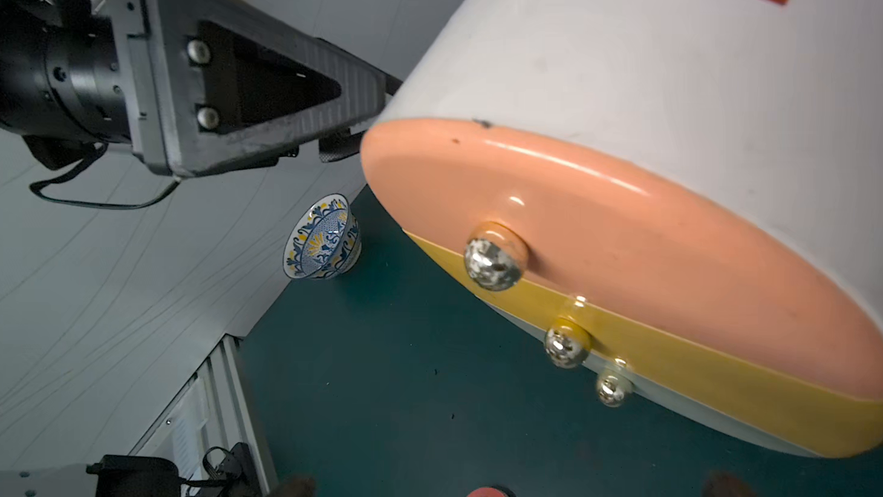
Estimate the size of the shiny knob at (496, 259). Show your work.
Actual size: about 1.8 cm
Edge pixels: (468, 240), (521, 276)
Size in the image = sqrt((521 - 468)^2 + (276 - 240)^2) = 64 px
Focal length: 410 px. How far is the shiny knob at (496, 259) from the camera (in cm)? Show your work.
Depth = focal length * actual size / size in the image = 410 * 1.8 / 64 = 11.5 cm
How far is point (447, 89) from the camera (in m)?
0.103
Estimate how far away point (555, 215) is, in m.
0.093
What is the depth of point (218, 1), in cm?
14.7
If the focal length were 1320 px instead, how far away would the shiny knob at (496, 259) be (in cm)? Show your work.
Depth = focal length * actual size / size in the image = 1320 * 1.8 / 64 = 37.1 cm
